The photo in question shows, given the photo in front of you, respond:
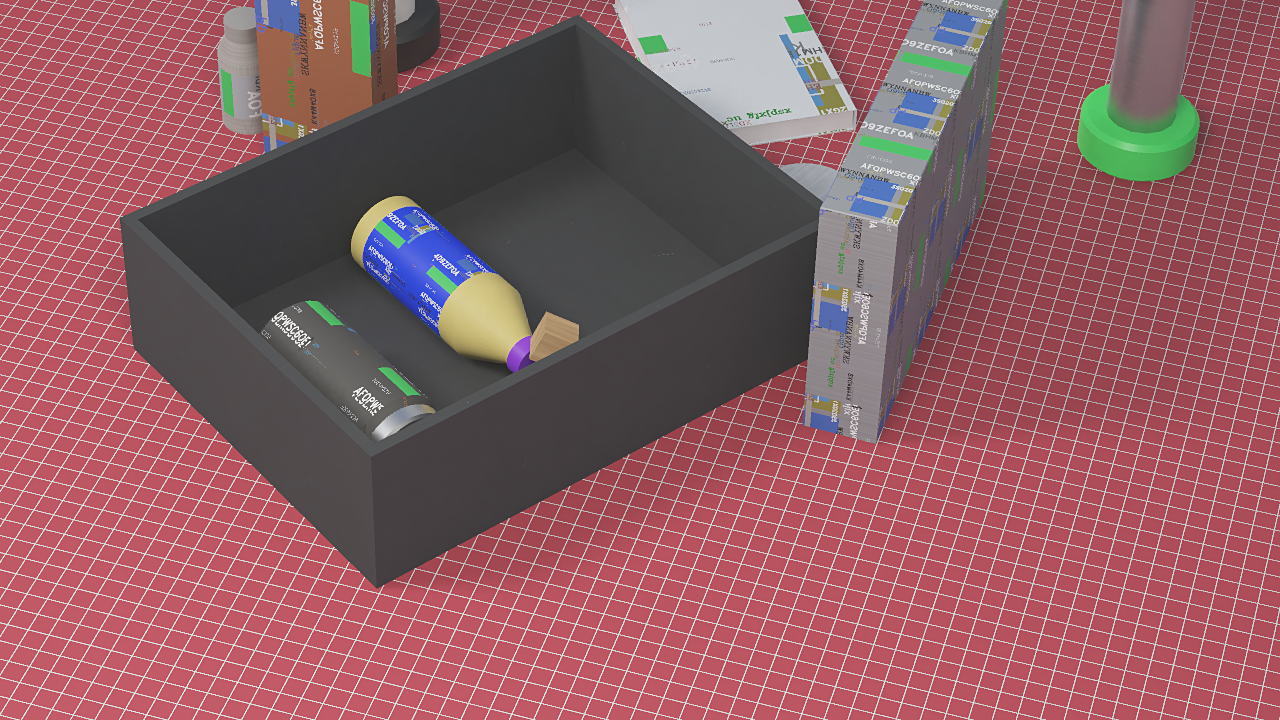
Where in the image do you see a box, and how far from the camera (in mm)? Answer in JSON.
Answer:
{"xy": [901, 214], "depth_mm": 2104}

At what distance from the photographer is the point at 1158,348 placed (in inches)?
90.93

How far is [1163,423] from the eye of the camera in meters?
2.25

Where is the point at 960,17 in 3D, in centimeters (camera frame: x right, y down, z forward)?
(22.8, -24.3, 227.2)

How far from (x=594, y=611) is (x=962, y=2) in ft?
1.73

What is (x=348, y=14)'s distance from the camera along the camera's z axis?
2.32 metres

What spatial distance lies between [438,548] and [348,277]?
0.959ft

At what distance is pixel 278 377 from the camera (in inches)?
82.52

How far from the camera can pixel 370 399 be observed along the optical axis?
2.14 meters

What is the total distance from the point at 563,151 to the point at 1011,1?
424mm

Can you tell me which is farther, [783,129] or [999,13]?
[783,129]

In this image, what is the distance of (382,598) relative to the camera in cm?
210.4

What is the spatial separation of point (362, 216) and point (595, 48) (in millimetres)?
214

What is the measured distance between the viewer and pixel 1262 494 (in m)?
2.20

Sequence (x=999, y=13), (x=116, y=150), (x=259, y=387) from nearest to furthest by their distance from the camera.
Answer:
(x=259, y=387), (x=999, y=13), (x=116, y=150)

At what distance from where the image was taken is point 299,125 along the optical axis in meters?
2.41

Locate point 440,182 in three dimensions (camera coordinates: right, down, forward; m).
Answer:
(-0.149, -0.132, 2.383)

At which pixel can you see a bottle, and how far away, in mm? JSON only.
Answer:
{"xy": [443, 283], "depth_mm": 2253}

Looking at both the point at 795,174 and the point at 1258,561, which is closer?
the point at 1258,561
